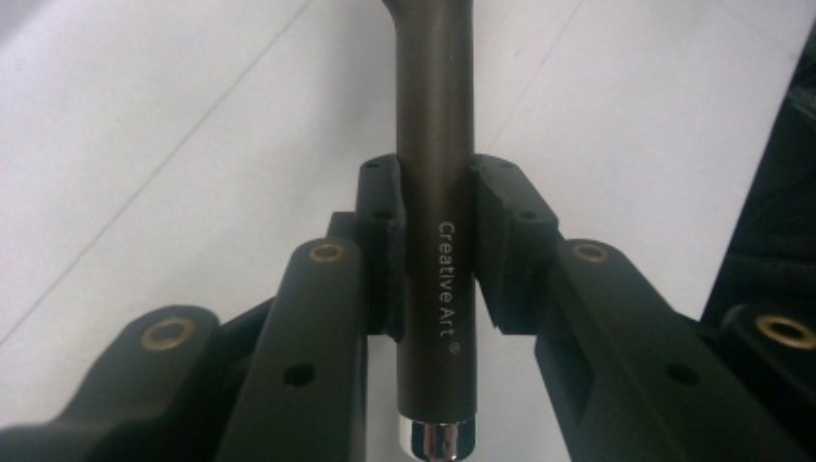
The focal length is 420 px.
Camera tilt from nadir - 16 deg
